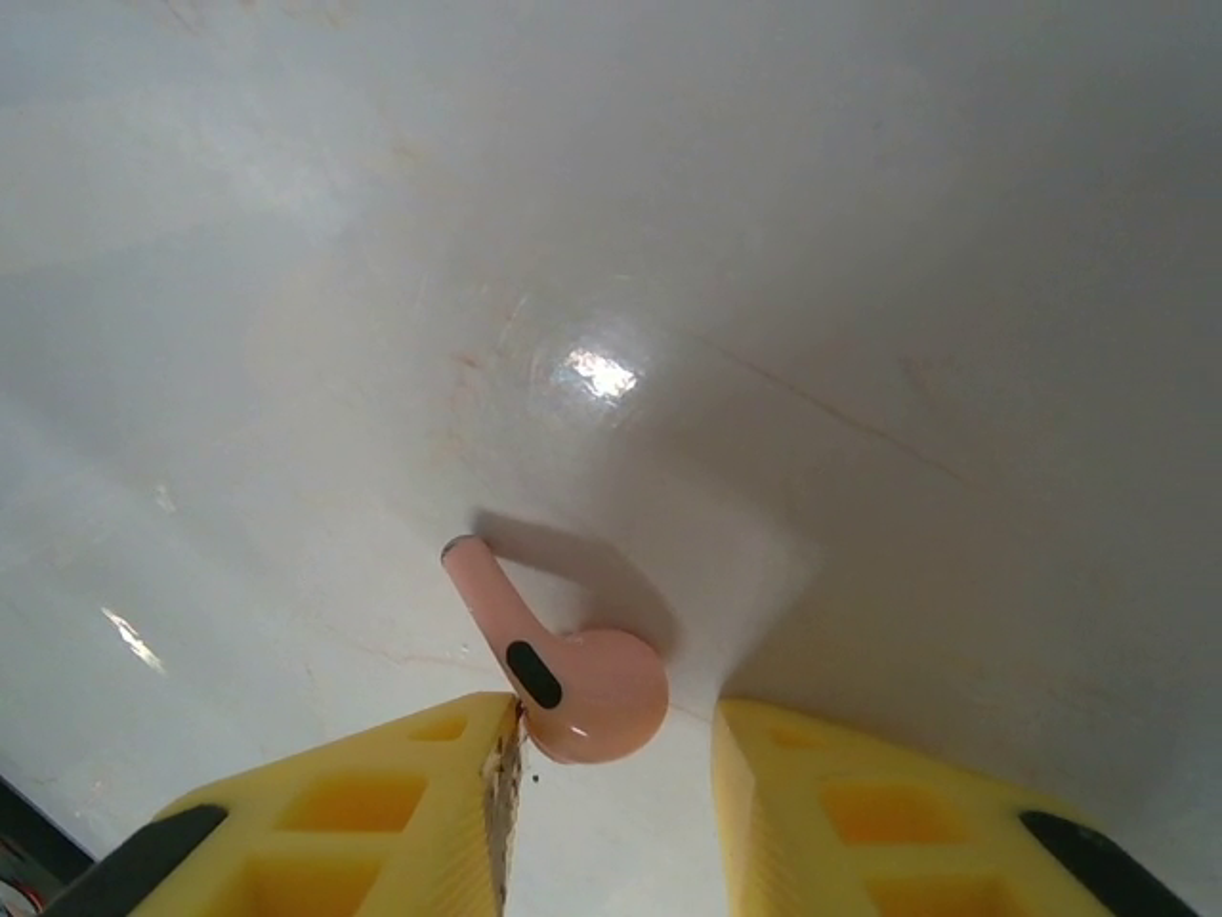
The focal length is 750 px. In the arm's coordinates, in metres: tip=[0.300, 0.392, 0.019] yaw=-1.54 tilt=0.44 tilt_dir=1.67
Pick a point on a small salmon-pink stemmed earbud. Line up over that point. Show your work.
Small salmon-pink stemmed earbud: at (592, 688)
Where the gripper would land: (618, 726)
Offset right in the picture ≈ -0.001 m
Offset up in the picture ≈ 0.012 m
Picture right, in the arm's axes = (cos(yaw), sin(yaw)) = (cos(-1.54), sin(-1.54)) = (0.031, -1.000)
Picture up, in the arm's axes = (-sin(yaw), cos(yaw)) = (1.000, 0.031)
Move = offset right * picture right + offset up * picture up = -0.001 * (0.031, -1.000) + 0.012 * (1.000, 0.031) = (0.012, 0.001) m
Target = tip + move = (0.300, 0.392) + (0.012, 0.001) = (0.312, 0.393) m
Length of the move = sqrt(0.012^2 + 0.001^2) = 0.012 m
Lined up before the move (within 0.02 m)? 0.012 < 0.02, so yes
